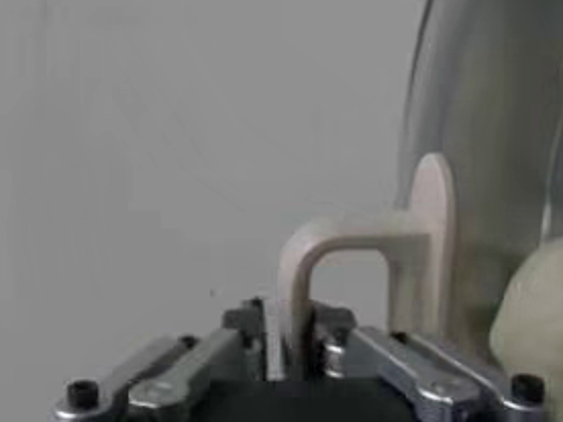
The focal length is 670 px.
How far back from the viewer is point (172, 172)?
0.550 m

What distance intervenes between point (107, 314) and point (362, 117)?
0.887 feet

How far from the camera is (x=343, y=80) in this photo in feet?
1.766

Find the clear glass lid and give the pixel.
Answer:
[508, 23]

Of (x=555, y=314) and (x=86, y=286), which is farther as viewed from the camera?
(x=86, y=286)

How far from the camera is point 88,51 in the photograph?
528 mm

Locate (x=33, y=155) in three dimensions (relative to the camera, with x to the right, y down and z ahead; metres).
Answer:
(-0.205, -0.045, 0.542)

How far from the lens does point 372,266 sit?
0.570m

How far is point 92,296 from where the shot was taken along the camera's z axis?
0.567 metres

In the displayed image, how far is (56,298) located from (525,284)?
41.0 centimetres

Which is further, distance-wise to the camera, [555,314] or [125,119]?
[125,119]

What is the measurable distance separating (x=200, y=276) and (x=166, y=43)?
194 mm

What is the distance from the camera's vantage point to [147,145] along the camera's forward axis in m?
0.546

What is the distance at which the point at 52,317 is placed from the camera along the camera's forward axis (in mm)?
568

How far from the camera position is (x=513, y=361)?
10.69 inches

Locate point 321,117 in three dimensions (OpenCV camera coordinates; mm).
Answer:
(32, -77, 543)

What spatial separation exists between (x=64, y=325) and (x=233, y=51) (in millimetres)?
271
